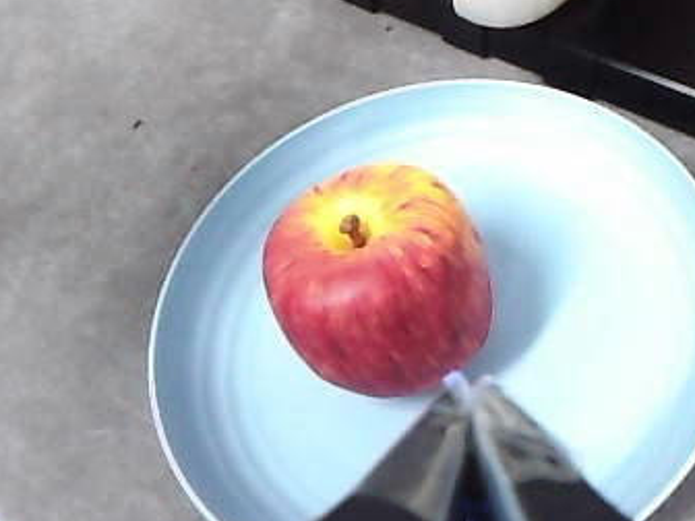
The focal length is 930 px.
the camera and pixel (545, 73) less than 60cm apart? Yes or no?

Yes

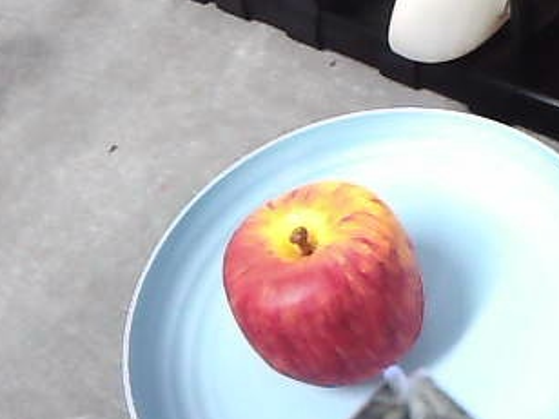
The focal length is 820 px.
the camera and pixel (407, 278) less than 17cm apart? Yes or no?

No

